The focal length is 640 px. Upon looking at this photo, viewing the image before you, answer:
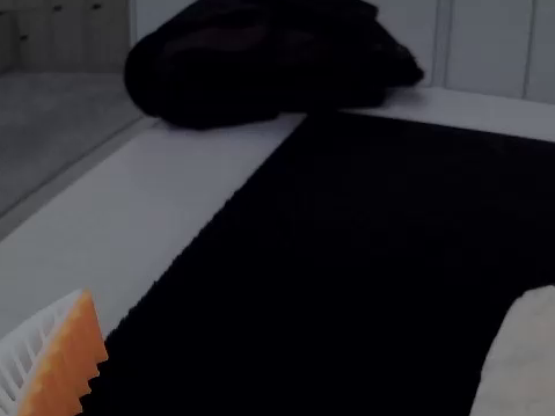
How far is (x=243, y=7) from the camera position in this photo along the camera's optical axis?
901 mm

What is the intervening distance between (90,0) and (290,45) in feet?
11.22

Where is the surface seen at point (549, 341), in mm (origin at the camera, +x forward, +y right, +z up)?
(425, 197, -99)

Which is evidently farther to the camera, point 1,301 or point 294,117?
point 294,117

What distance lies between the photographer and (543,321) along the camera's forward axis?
446mm

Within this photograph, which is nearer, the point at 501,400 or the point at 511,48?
the point at 501,400

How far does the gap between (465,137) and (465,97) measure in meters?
0.24

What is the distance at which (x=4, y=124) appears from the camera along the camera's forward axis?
3180mm

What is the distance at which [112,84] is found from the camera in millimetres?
3842

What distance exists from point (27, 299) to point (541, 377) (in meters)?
0.41

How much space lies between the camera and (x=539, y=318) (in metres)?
0.45

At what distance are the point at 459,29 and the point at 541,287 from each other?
3030mm

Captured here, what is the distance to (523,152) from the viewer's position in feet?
2.54

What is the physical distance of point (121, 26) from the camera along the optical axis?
3.83 metres

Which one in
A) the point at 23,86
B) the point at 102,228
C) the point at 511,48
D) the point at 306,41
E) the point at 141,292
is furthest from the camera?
the point at 23,86

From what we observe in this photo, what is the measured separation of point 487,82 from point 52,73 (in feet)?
9.50

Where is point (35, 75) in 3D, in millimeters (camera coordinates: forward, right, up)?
(4125, -1759, 927)

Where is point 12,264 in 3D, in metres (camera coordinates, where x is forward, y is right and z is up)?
(0.553, -0.257, -0.054)

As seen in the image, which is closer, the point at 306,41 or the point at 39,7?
the point at 306,41

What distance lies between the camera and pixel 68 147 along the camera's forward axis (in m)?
2.86

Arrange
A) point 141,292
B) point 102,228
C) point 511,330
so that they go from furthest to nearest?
point 102,228 → point 141,292 → point 511,330

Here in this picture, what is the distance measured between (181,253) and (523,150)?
1.573ft

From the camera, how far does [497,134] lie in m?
0.83
